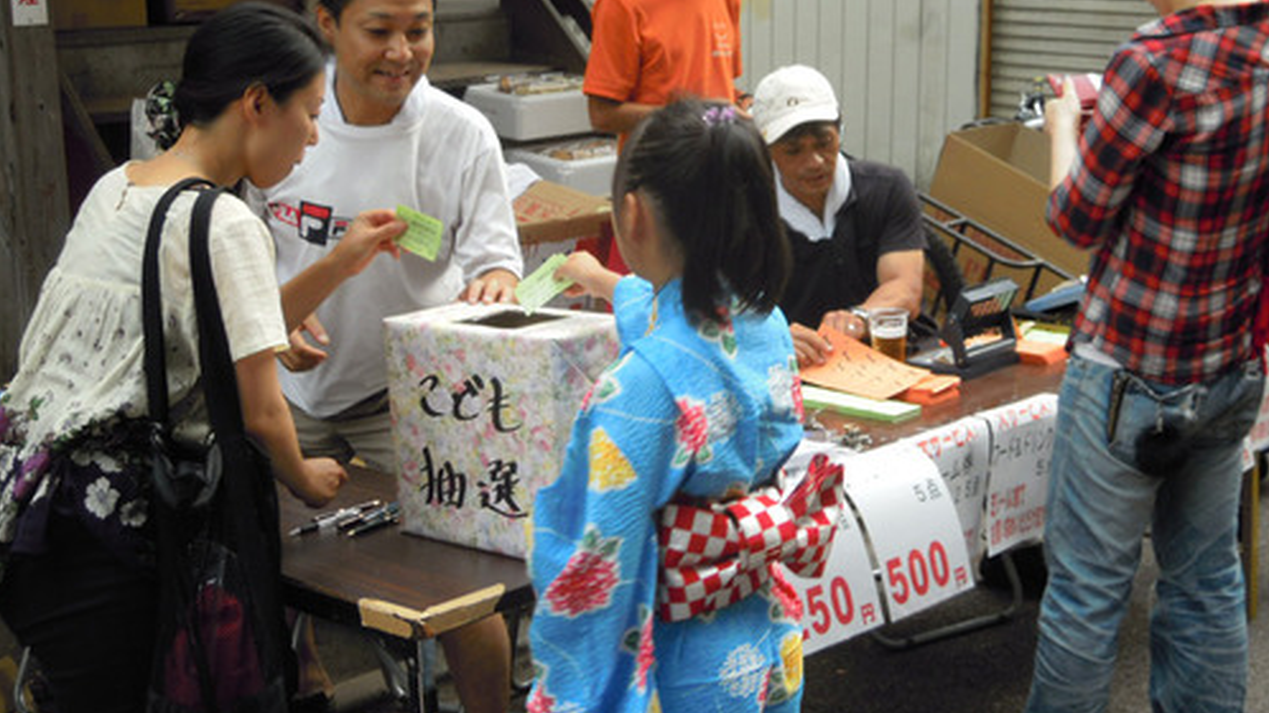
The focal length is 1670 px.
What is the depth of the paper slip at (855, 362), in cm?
422.3
